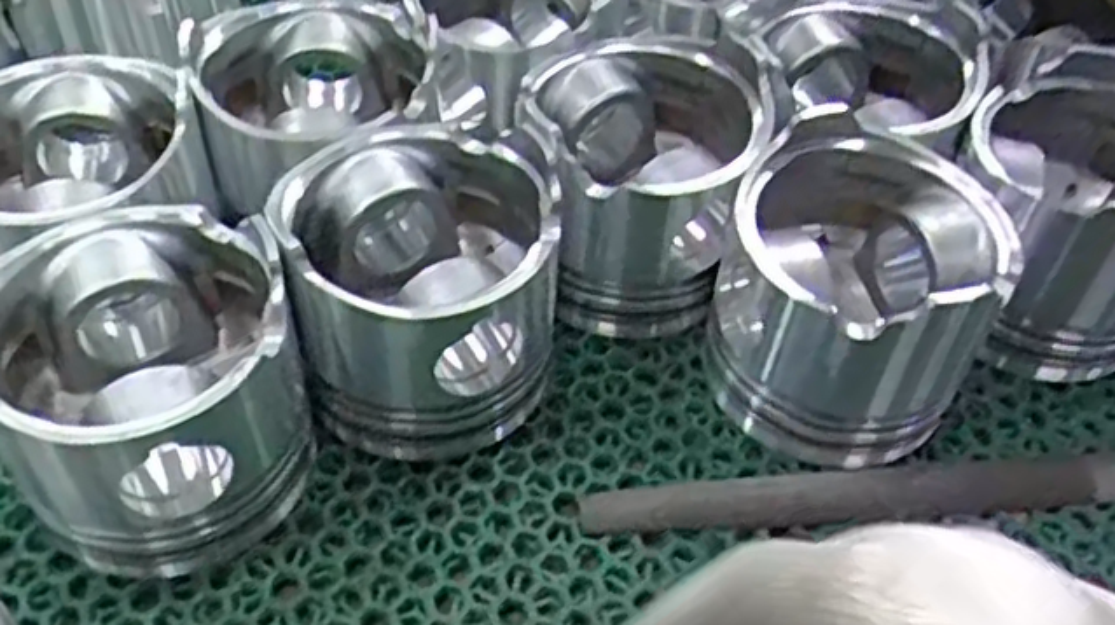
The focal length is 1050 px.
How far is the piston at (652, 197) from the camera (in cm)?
40.7
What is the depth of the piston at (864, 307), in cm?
36.9
